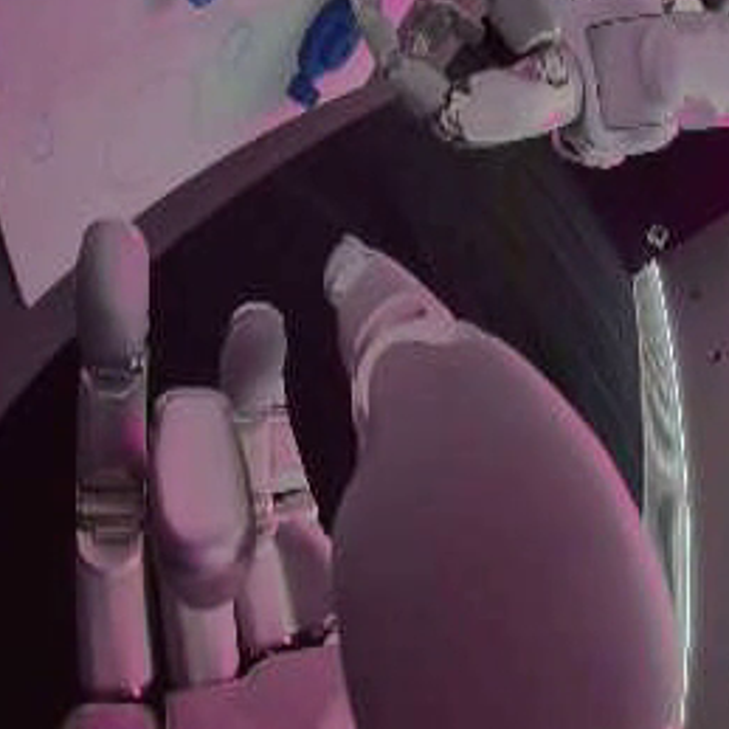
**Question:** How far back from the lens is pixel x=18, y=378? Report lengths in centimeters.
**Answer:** 20.0 cm

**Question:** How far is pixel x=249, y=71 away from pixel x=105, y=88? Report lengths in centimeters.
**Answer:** 11.1 cm

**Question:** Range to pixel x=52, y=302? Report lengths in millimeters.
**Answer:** 212 mm

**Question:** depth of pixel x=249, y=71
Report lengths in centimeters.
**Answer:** 21.6 cm

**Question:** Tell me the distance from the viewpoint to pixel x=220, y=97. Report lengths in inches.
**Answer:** 8.3 in

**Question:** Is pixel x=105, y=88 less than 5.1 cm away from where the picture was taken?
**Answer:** No

